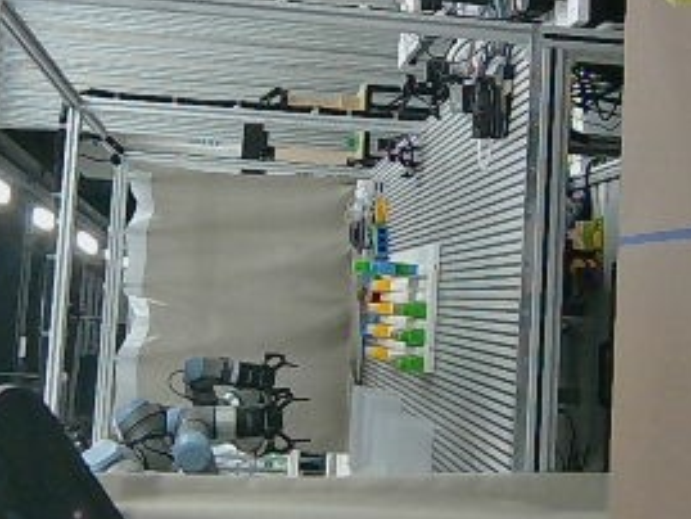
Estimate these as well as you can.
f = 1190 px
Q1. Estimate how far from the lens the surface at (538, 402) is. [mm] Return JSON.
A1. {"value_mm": 2065}

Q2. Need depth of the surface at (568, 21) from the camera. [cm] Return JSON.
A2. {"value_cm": 209.1}

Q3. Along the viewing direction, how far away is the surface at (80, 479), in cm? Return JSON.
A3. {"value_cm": 37.5}

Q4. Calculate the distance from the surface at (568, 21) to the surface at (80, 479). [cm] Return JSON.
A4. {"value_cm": 184.9}

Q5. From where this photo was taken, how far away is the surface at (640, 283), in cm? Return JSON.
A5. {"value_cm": 130.4}

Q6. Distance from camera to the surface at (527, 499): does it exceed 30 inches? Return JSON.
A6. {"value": true}

